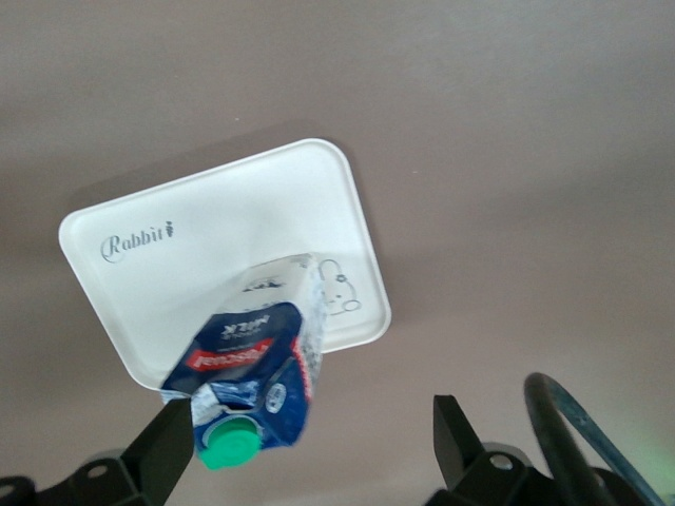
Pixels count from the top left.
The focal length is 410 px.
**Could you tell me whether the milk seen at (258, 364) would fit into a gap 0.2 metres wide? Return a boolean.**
True

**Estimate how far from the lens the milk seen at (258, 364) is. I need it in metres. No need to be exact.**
0.25

